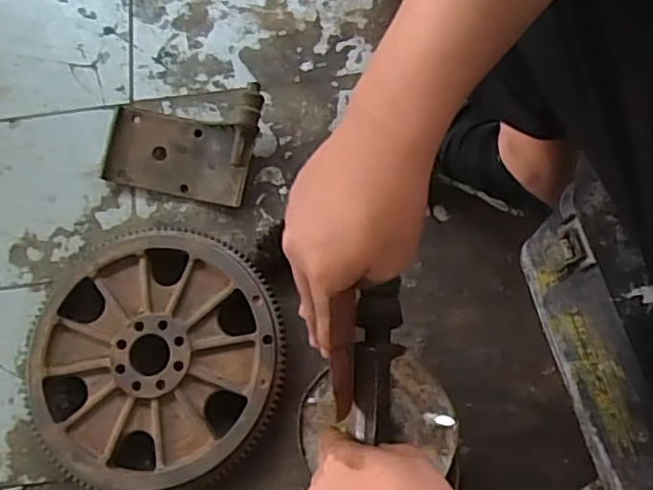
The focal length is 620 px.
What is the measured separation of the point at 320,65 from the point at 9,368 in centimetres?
56.6

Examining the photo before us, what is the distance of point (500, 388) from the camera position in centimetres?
74.4

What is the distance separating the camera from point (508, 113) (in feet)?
2.03

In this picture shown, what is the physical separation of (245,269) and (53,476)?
1.090 ft

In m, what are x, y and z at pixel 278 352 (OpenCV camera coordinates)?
(-0.056, 0.126, 0.726)

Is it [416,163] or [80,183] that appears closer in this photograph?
[416,163]

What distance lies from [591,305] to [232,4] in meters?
0.64

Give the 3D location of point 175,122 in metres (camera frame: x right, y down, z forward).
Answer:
(-0.200, -0.163, 0.824)

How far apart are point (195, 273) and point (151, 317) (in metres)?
0.07

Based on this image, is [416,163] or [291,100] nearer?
[416,163]

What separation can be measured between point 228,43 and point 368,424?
639 mm

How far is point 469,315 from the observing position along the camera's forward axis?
0.77 meters

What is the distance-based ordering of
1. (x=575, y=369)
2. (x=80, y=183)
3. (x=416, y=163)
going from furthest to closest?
(x=80, y=183) > (x=575, y=369) > (x=416, y=163)

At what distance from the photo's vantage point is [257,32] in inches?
34.89

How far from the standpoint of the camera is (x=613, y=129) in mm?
482

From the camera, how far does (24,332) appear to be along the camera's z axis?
78.0 cm

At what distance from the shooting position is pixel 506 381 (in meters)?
0.75

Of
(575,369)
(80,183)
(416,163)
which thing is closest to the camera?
(416,163)

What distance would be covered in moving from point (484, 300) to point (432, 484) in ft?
1.40

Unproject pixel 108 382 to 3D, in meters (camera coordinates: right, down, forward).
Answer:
(-0.254, 0.160, 0.728)

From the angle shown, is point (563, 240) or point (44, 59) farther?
point (44, 59)

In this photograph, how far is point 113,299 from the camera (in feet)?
2.46

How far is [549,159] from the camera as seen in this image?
66.4 centimetres
